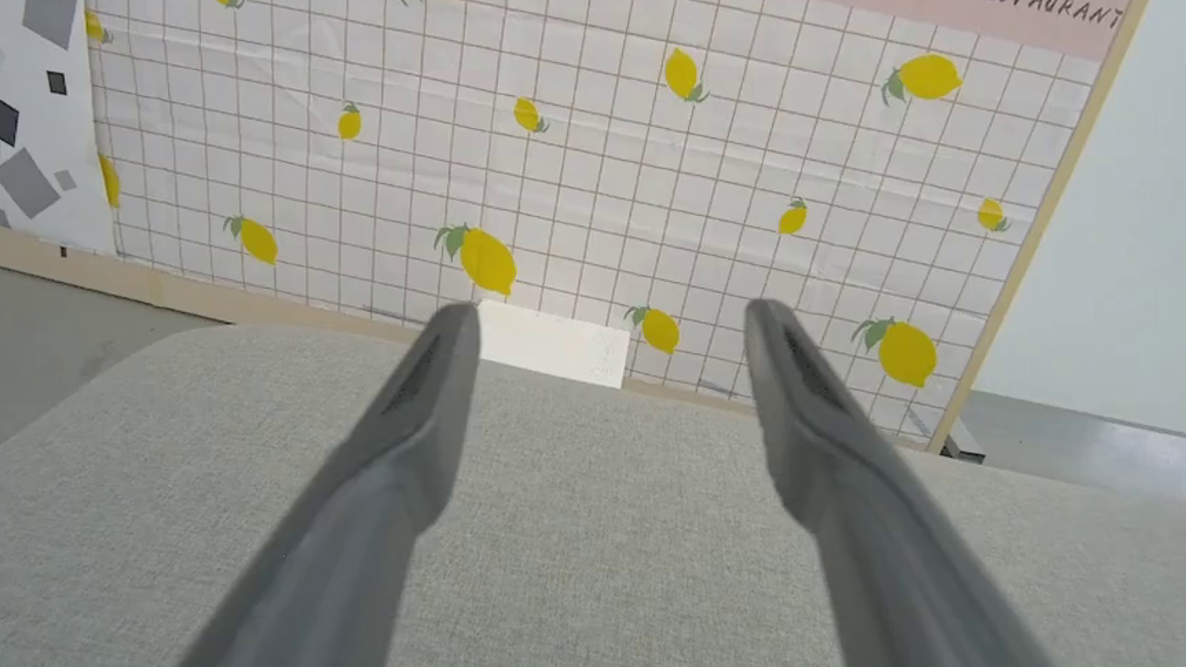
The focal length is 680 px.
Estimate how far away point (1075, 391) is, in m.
1.072
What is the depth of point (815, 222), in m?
0.846
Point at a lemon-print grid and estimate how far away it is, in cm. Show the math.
Pixel: (632, 201)
Edge pixels: (102, 48), (1016, 255)
Apparent size = √((1016 - 102)² + (255 - 48)²) = 937 px
Physical size ≈ 120.4 cm
Distance from the camera = focal length × physical size / apparent size = 680 × 120.4 / 937 = 87.4 cm
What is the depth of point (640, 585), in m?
0.282
